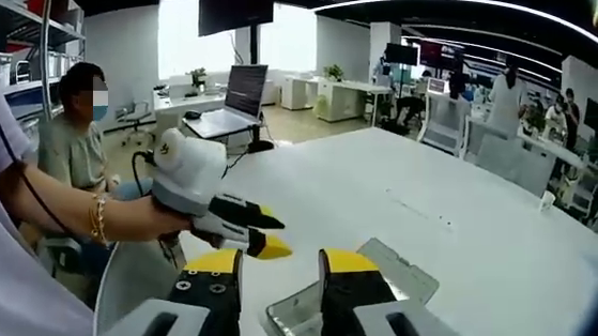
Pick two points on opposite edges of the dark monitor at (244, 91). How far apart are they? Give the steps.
True size ≈ 21.8 cm
Edge pixels: (241, 111), (249, 66)
Apparent size = √((249 − 241)² + (111 − 66)²) = 46 px
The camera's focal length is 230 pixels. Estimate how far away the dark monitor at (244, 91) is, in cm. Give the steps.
Depth = focal length × true size ÷ apparent size = 230 × 21.8 ÷ 46 = 109.0 cm
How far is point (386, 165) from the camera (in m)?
0.82
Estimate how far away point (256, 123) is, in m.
0.95
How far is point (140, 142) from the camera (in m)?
3.26
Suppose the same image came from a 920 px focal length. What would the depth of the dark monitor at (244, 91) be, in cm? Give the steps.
Depth = focal length × true size ÷ apparent size = 920 × 21.8 ÷ 46 = 436.0 cm
